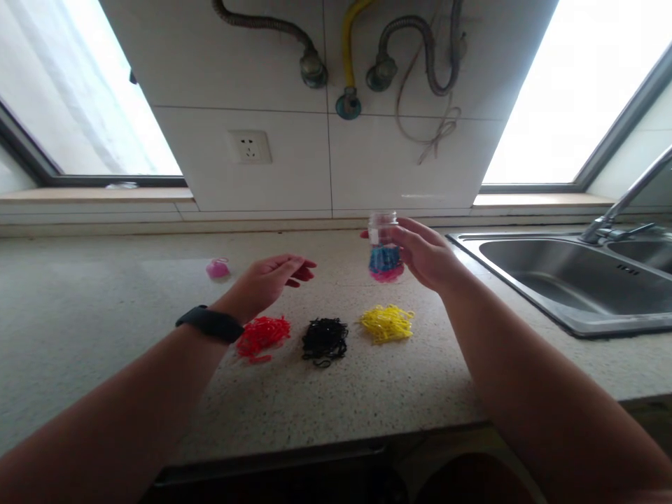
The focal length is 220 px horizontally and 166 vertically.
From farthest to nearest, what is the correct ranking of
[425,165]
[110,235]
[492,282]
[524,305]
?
[110,235], [425,165], [492,282], [524,305]

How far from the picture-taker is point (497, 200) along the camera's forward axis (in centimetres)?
66.0

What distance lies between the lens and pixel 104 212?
2.162 feet

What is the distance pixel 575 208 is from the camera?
0.701 meters

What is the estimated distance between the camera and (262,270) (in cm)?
29.7

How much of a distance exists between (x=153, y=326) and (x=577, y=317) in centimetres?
66.9

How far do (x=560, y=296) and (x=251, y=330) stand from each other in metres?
0.893

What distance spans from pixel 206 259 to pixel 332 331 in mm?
381

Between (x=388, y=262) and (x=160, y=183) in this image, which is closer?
(x=388, y=262)

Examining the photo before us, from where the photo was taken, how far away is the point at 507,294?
1.246 feet

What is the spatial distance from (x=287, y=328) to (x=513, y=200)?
83.3cm

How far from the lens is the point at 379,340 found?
302 millimetres

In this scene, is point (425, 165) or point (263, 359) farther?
point (425, 165)

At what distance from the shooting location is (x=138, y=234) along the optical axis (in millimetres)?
695

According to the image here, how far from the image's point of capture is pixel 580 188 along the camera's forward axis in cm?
76.3

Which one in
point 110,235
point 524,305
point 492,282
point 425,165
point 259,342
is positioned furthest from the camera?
point 110,235

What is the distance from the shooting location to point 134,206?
650 millimetres

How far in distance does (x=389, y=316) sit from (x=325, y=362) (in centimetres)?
11.8

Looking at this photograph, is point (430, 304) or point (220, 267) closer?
point (430, 304)

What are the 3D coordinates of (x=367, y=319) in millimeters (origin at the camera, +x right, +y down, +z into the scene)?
(50, 135, 331)

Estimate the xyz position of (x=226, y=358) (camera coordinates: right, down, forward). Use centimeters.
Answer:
(-13.9, 18.1, 30.0)

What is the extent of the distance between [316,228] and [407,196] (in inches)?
11.83

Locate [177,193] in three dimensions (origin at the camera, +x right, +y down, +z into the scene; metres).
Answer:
(-0.453, -0.226, 0.680)
